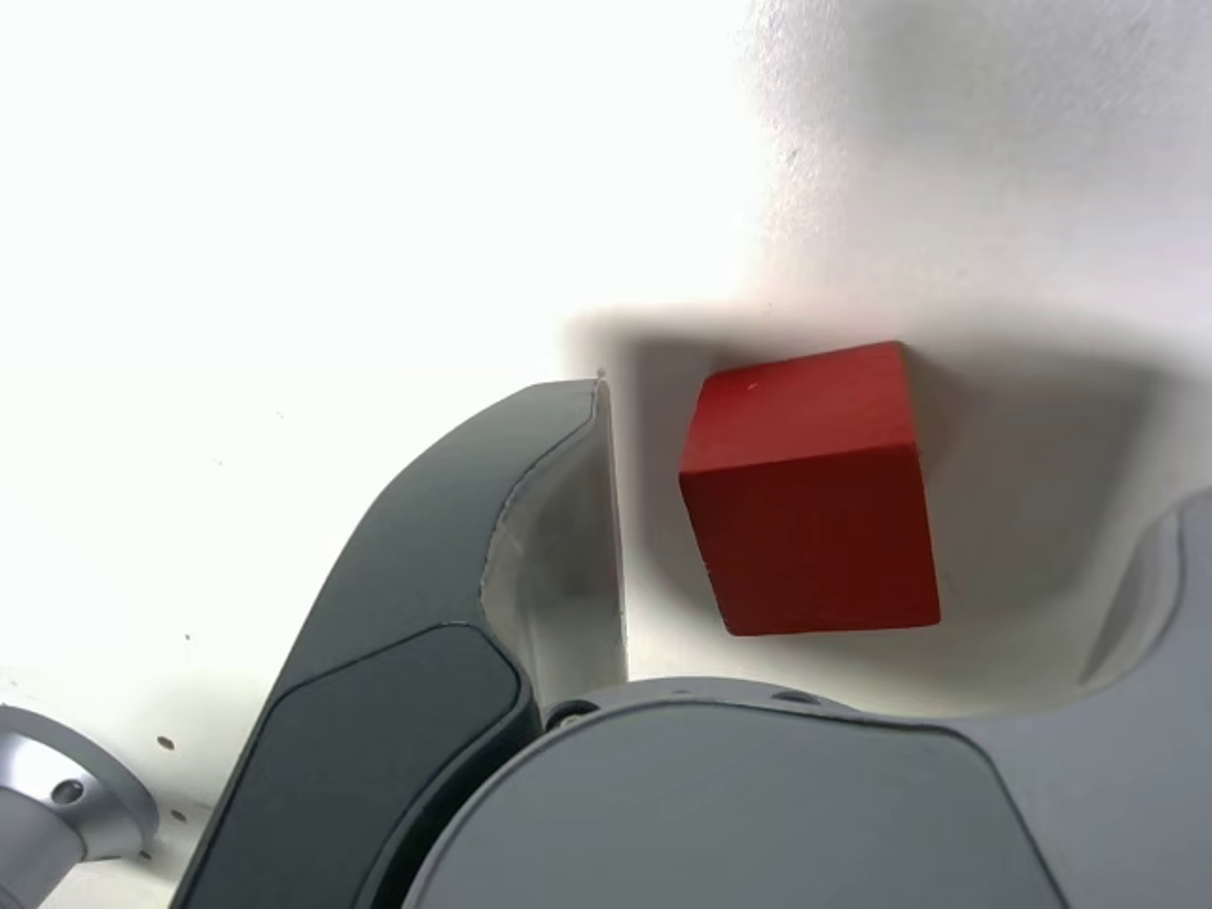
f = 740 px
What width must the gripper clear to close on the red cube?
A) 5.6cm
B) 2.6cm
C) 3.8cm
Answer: C)
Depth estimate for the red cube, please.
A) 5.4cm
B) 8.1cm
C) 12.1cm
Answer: C)
